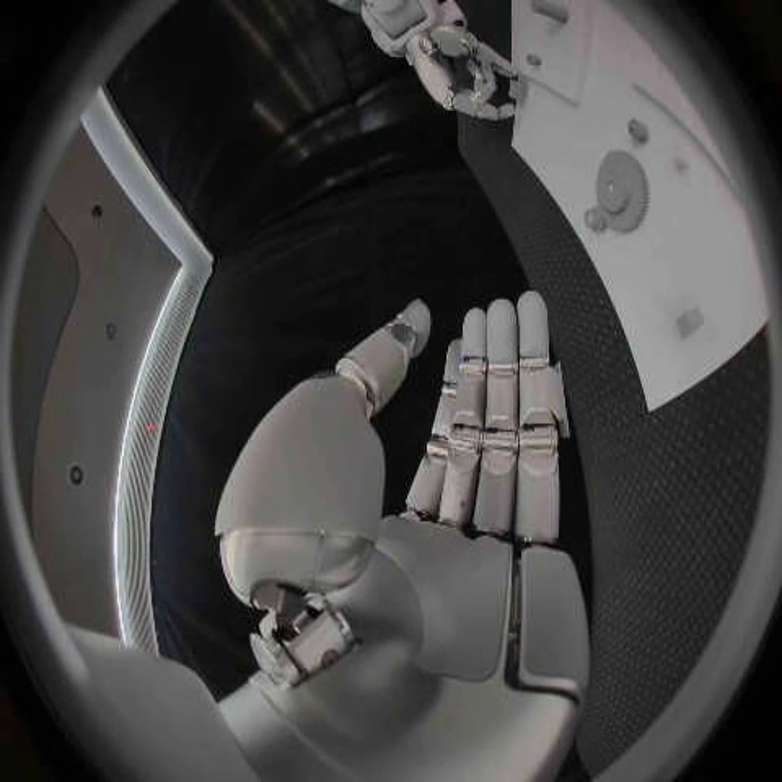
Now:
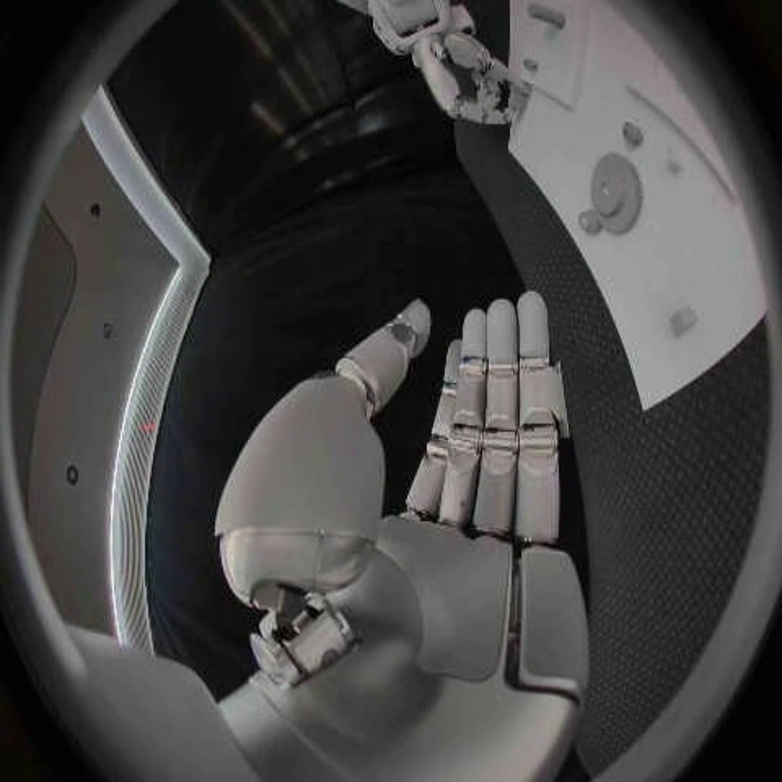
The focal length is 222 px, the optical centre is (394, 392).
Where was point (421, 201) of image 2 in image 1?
[423, 198]
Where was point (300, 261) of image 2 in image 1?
[302, 260]
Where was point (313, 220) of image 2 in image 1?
[315, 219]
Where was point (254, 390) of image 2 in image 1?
[257, 389]
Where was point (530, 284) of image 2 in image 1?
[534, 282]
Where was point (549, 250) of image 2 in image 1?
[553, 247]
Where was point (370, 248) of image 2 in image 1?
[372, 246]
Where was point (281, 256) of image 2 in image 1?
[282, 255]
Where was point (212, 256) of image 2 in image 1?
[214, 256]
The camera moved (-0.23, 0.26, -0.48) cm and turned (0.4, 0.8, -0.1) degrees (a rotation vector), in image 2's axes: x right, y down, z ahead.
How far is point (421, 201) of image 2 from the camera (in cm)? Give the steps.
Match in image 1: (423, 198)
Lens distortion: too large to triangulate
Depth ≈ 96.6 cm
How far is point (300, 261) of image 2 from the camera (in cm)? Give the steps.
Match in image 1: (302, 260)
Lens distortion: too large to triangulate
Depth ≈ 104.0 cm
